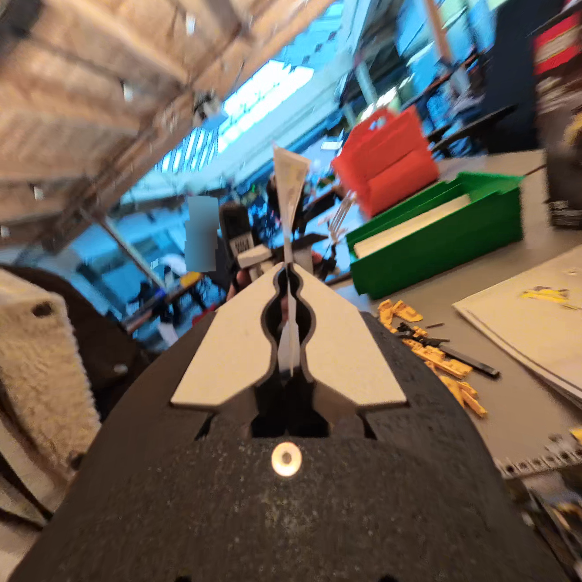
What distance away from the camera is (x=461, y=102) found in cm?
267.4

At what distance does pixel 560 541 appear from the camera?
14.6 cm

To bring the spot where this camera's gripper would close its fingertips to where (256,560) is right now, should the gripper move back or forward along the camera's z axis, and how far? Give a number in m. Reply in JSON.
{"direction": "back", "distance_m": 0.114}

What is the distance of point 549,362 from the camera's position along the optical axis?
235 mm

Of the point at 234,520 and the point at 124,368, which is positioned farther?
the point at 124,368

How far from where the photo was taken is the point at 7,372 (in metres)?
0.23

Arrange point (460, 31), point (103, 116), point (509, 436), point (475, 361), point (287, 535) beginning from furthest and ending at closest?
point (460, 31)
point (103, 116)
point (475, 361)
point (509, 436)
point (287, 535)

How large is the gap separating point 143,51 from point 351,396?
4.41m

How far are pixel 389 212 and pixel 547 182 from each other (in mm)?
274

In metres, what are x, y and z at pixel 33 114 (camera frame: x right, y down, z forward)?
(-2.878, -1.971, 2.725)

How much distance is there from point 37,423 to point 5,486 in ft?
0.16

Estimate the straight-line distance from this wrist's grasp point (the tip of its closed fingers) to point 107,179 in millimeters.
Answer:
6368

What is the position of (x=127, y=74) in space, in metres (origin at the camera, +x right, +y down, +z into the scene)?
(-2.290, -3.037, 3.419)

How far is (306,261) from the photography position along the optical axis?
320 mm

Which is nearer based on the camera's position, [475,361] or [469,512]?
[469,512]

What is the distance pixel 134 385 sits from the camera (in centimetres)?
6.8

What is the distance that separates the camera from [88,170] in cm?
449.2

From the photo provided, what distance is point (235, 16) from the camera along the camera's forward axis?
3658 millimetres

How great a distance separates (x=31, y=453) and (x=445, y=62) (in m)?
4.07

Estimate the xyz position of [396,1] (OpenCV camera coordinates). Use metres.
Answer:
(2.040, -5.609, 4.728)

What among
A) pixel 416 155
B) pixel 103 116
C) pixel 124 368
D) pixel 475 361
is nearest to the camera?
pixel 475 361

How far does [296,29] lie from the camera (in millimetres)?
3941

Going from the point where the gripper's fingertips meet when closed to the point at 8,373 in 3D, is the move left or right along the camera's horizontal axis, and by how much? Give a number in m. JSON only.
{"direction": "left", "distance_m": 0.265}

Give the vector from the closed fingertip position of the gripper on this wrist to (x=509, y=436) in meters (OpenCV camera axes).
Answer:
(0.191, 0.142, 0.060)

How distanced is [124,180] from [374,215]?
5.75m

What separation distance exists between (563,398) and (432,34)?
5754mm

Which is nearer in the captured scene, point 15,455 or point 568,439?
point 568,439
